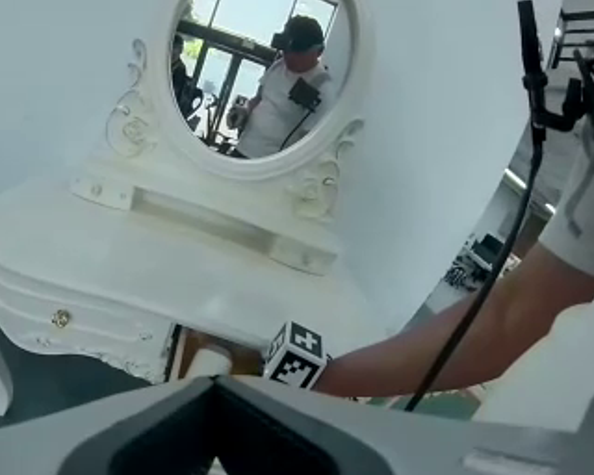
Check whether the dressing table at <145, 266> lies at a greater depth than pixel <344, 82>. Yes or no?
No.
